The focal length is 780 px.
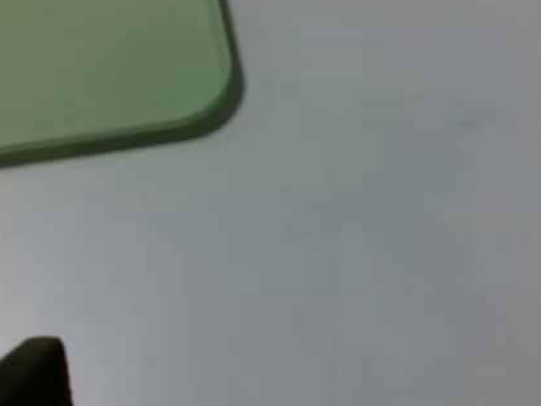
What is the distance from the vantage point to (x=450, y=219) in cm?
32.3

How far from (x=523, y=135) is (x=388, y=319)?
10.7 cm

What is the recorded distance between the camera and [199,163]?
328 millimetres

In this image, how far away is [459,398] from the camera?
0.292m

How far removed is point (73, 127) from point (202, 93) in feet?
0.183

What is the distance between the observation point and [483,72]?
0.355 meters

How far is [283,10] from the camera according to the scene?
36.4 cm

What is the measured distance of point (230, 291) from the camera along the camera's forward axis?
0.305 meters

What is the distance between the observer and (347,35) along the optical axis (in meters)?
0.360

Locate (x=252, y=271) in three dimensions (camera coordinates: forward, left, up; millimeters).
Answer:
(309, 7, -27)

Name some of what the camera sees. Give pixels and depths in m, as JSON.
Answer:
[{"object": "tray", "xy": [37, 13], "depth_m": 0.345}]

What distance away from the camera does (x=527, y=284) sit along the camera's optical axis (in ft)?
1.027

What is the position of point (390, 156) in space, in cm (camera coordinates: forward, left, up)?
(33.4, -5.1, 2.0)

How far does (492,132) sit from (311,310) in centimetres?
11.6
